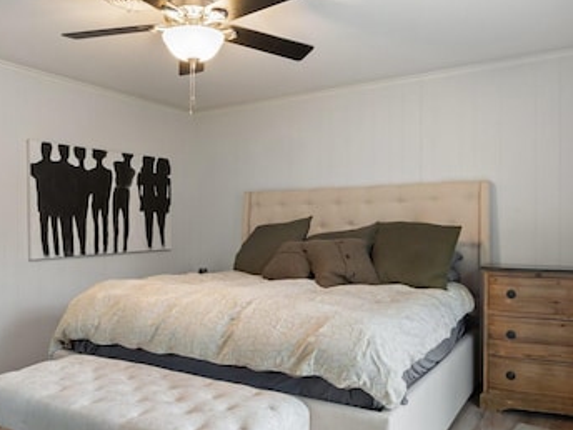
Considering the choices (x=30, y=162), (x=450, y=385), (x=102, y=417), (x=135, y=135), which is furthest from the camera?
(x=135, y=135)

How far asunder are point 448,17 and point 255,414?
7.97ft

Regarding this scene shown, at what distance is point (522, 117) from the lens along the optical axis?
3.85 metres

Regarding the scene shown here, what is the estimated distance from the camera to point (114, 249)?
175 inches

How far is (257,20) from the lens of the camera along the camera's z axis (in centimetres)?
303

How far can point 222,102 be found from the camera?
16.3 feet

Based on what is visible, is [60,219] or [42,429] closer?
[42,429]

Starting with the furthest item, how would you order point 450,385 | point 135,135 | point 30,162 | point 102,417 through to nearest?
1. point 135,135
2. point 30,162
3. point 450,385
4. point 102,417

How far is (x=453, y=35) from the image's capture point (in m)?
3.36

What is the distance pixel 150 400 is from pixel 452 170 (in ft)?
9.62

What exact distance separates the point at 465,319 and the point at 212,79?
8.67 ft

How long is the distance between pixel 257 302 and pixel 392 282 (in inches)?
47.9

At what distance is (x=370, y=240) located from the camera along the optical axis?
3861 millimetres

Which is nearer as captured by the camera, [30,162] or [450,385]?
[450,385]

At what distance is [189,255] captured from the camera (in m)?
5.30

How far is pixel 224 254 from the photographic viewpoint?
518cm

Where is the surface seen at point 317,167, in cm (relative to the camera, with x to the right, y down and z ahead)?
(27, -42, 469)

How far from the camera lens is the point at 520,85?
385 cm

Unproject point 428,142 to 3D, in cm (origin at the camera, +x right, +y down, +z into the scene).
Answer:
(111, -57, 417)

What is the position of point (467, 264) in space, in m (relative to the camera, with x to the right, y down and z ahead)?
(1.33, 0.37, 3.93)

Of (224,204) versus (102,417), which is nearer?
(102,417)

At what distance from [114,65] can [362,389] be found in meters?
2.95

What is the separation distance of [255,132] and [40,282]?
93.1 inches
